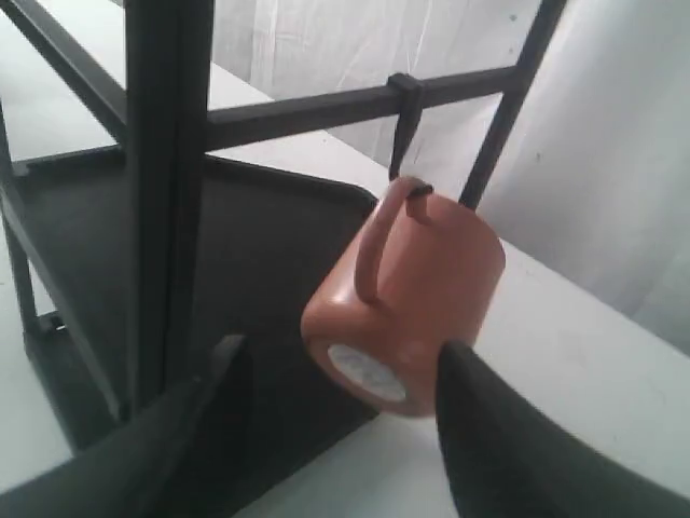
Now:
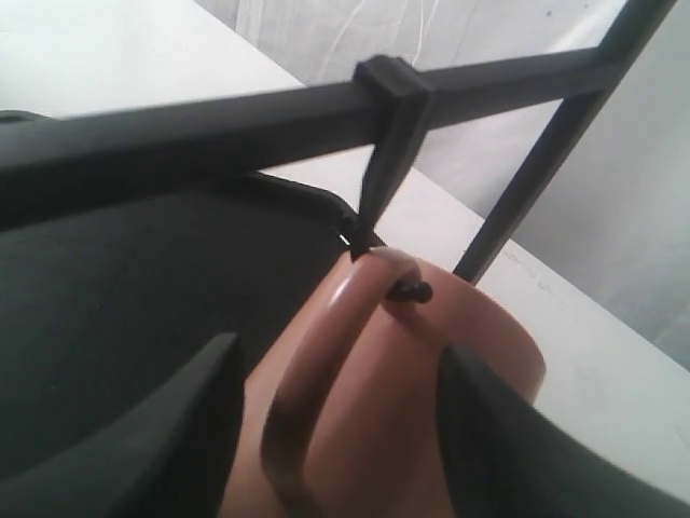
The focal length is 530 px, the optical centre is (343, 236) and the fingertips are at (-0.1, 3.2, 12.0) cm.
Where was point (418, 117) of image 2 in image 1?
[418, 99]
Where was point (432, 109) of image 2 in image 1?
[424, 96]
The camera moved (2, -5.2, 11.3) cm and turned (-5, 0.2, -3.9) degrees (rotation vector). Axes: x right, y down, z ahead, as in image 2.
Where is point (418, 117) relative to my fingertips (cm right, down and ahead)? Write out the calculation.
Same point in image 1: (418, 99)
Lens distortion: small
Corrected for the turn = (418, 99) rotated by (5, -0.2, 3.9) degrees = (429, 54)
Parallax in y = 54 - 117 = -63 px
Pixels from centre = 54 - 236 = -182 px
Depth = (focal length · move down - pixels from centre · move ahead) / parallax = (530 · (-5.2) - (-182) · 11.3) / (-63) = (-2756 - (-2056.6)) / (-63) = -699.4 / (-63) = 11.1 cm
Right of the camera = (x - centre x) · depth / focal length = (418 - 343) · 11.1 / 530 = 1.6 cm
Down from the camera = (y - centre y) · depth / focal length = (117 - 236) · 11.1 / 530 = -2.5 cm
Offset = (right, down, depth) - fingertips = (1.6, -2.5, 11.1) - (-0.1, 3.2, 12.0) = (1.7, -5.7, -0.9) cm
Would closing now pinch that exact spot? no
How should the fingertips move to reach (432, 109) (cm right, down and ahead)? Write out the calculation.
Same point in image 1: (424, 96)
Lens distortion: small
Corrected for the turn = (424, 96) rotated by (5, -0.2, 3.9) degrees = (435, 51)
Parallax in y = 51 - 109 = -58 px
Pixels from centre = 51 - 236 = -185 px
Depth = (focal length · move down - pixels from centre · move ahead) / parallax = (530 · (-5.2) - (-185) · 11.3) / (-58) = (-2756 - (-2090.5)) / (-58) = -665.5 / (-58) = 11.5 cm
Right of the camera = (x - centre x) · depth / focal length = (432 - 343) · 11.5 / 530 = 1.9 cm
Down from the camera = (y - centre y) · depth / focal length = (109 - 236) · 11.5 / 530 = -2.8 cm
Offset = (right, down, depth) - fingertips = (1.9, -2.8, 11.5) - (-0.1, 3.2, 12.0) = (2.0, -6.0, -0.5) cm
Would closing now pinch that exact spot? no
